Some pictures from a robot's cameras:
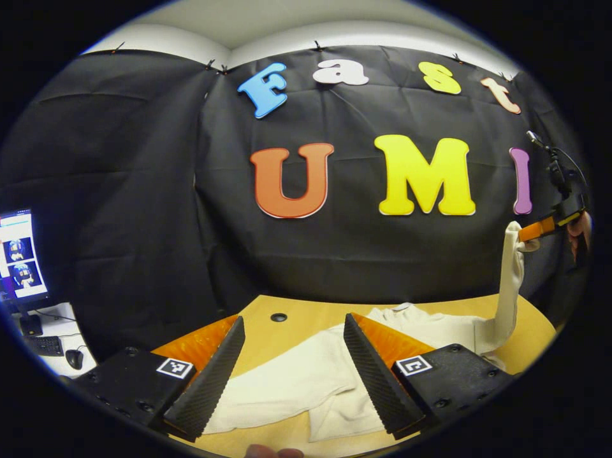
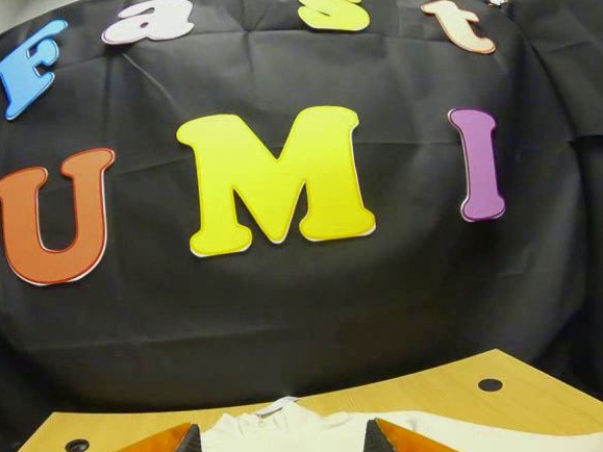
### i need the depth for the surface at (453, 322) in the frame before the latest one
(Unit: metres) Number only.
0.437

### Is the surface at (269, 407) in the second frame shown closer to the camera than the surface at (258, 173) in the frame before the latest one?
Yes.

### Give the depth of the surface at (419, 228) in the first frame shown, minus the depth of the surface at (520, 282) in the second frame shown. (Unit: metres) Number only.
-0.113

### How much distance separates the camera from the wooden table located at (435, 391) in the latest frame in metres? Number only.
0.546

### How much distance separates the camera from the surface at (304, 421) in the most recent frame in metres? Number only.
0.501

